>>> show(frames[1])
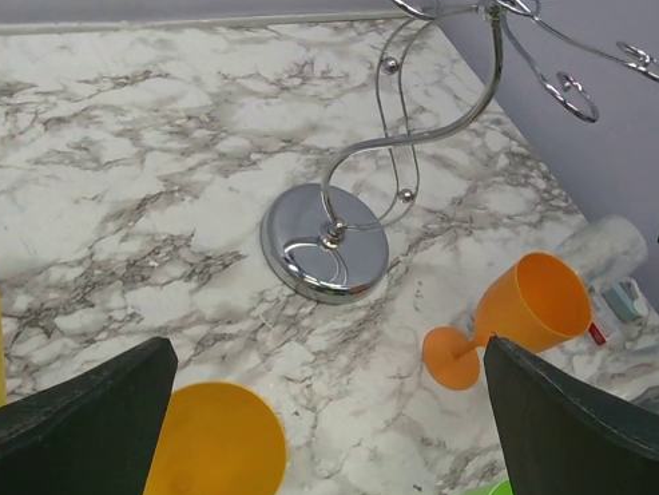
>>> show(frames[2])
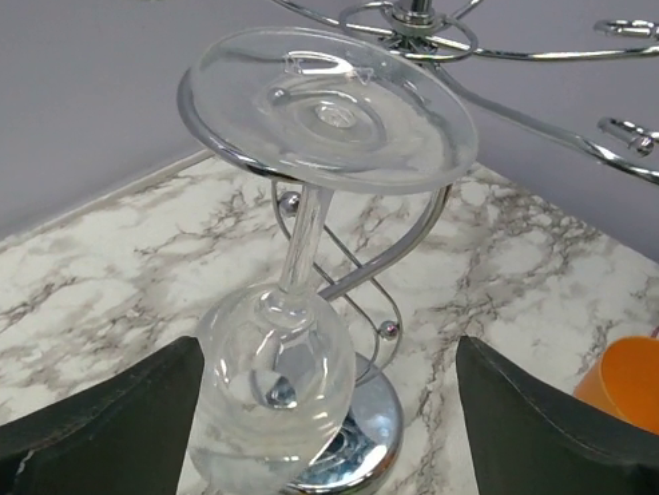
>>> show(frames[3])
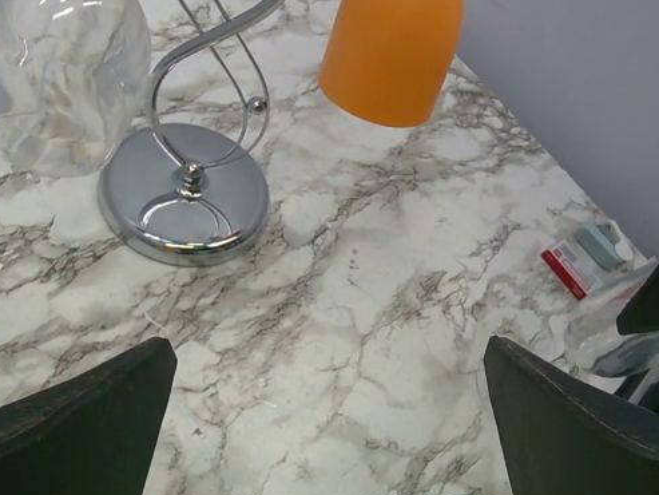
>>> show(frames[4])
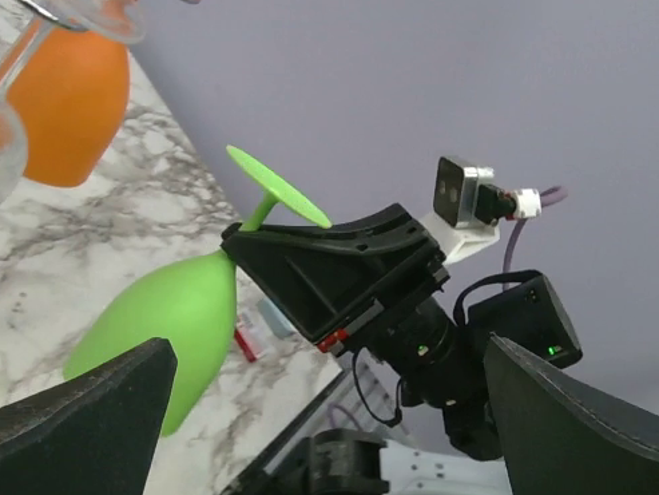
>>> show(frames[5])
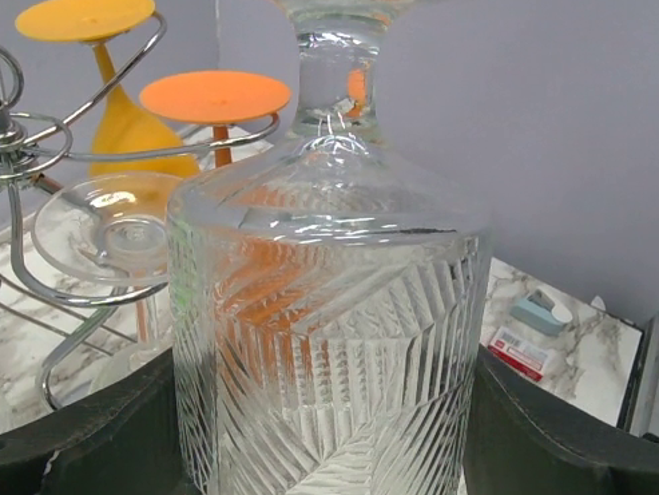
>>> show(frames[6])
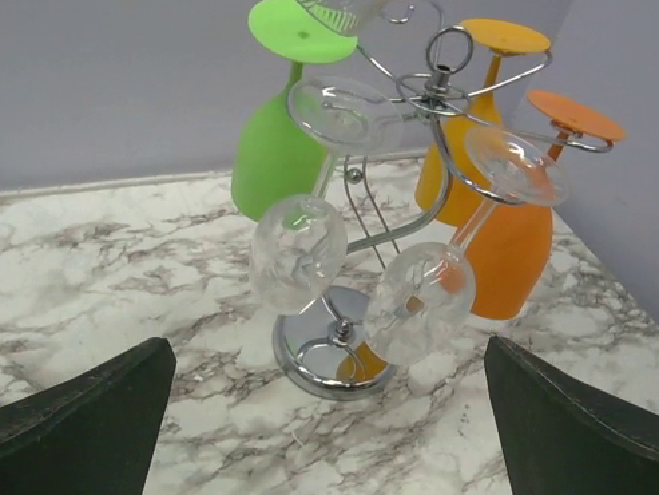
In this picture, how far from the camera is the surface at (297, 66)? around 380 mm
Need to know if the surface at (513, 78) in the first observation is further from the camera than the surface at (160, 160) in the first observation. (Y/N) Y
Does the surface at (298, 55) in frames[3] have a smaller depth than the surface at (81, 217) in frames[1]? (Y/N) N
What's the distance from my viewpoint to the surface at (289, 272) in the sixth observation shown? around 373 mm
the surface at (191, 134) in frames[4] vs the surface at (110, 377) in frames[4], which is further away the surface at (191, 134) in frames[4]
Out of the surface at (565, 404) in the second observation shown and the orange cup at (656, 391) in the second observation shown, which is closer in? the surface at (565, 404) in the second observation shown
